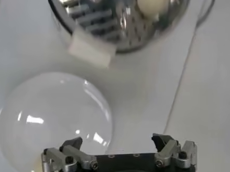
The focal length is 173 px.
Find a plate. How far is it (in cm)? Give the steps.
Pixel: (55, 125)
Edges: (0, 140), (106, 101)
Size in pixels = sqrt((106 - 0)^2 + (140 - 101)^2) = 113 px
Physical size ≈ 31.2 cm
Depth = focal length * physical size / size in pixels = 173 * 31.2 / 113 = 47.8 cm
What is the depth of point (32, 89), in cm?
47.1
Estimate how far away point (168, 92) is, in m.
0.604
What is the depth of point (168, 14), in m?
0.377
